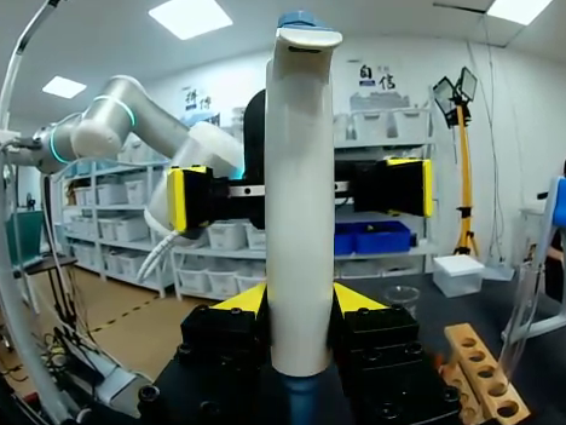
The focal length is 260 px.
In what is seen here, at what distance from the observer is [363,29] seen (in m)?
2.020

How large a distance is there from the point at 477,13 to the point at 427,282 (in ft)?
8.501

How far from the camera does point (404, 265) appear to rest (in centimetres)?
209.1

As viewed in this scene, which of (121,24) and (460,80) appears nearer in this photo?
(460,80)

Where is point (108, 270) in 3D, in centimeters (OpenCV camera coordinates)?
(-225.5, 78.5, 267.0)

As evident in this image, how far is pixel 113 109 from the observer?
0.412 m

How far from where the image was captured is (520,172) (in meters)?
1.791

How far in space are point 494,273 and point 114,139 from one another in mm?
942

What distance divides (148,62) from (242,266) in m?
2.632

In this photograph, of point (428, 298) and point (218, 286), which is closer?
point (428, 298)

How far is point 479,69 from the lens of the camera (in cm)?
181.4

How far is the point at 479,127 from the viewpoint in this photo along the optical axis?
6.228 ft

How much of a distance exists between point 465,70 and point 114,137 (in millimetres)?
1931

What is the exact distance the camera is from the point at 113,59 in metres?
2.147

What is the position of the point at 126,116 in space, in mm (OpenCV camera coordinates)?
(-348, -199, 454)

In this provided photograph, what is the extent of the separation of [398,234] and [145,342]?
200.6 centimetres

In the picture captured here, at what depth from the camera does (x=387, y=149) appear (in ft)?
6.581

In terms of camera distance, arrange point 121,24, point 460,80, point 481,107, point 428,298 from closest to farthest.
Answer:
point 428,298 → point 460,80 → point 121,24 → point 481,107

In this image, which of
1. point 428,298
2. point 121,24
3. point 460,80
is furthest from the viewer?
point 121,24

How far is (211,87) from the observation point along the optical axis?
2614mm

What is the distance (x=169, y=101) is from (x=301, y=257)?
336.1cm

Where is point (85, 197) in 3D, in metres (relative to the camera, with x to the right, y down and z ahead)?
(-2.771, -0.135, 2.773)

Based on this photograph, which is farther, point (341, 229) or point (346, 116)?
point (341, 229)
